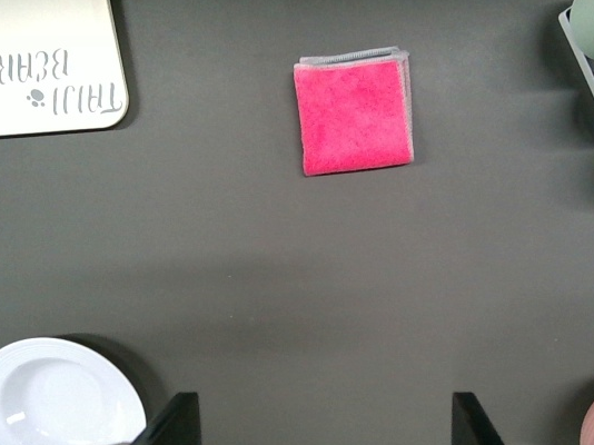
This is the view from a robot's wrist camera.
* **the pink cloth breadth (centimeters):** 11.9
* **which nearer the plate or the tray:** tray
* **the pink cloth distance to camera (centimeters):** 46.0
